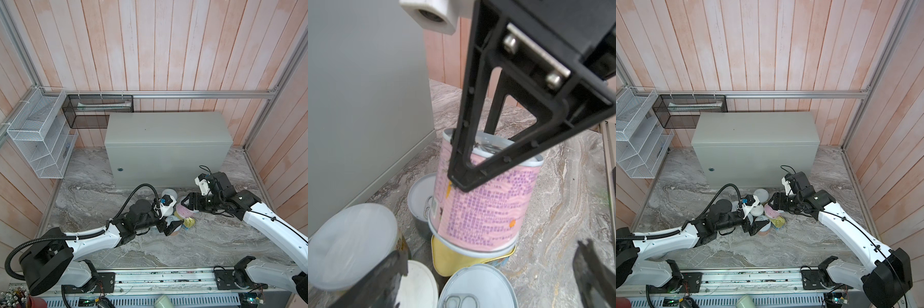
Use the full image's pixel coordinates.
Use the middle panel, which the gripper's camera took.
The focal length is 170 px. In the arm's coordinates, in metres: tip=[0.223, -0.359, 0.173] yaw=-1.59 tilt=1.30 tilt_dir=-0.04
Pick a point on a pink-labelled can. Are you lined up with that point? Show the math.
Pink-labelled can: pixel (480, 203)
Spot straight below the gripper: (478, 302)
Offset right in the picture ≈ -0.004 m
Offset up in the picture ≈ 0.025 m
Picture right, in the arm's axes = (cos(yaw), sin(yaw)) = (cos(-1.59), sin(-1.59)) = (-0.019, -1.000)
Picture up, in the arm's axes = (-sin(yaw), cos(yaw)) = (1.000, -0.019)
Move = offset right × picture right + offset up × picture up = -0.004 × (-0.019, -1.000) + 0.025 × (1.000, -0.019) = (0.025, 0.004) m
Target = tip + move = (0.223, -0.359) + (0.025, 0.004) = (0.248, -0.355) m
Length of the move = √(0.025² + 0.004²) = 0.025 m
Lined up (within 0.02 m)? 0.025 ≥ 0.02, so no
